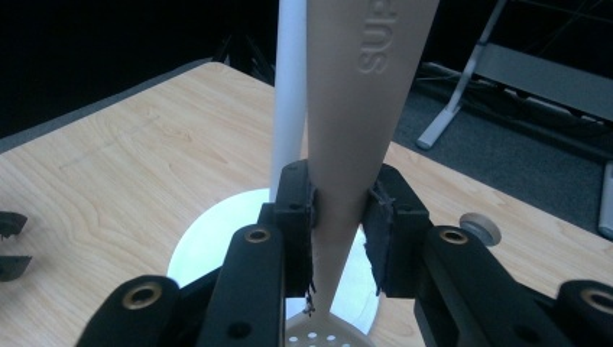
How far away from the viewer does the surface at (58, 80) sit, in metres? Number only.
1.158

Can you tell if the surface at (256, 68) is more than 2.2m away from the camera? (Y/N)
N

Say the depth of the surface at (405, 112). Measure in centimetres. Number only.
162.4

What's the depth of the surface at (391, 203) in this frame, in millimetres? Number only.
78

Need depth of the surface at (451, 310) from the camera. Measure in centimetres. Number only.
5.7

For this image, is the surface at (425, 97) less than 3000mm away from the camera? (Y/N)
Y

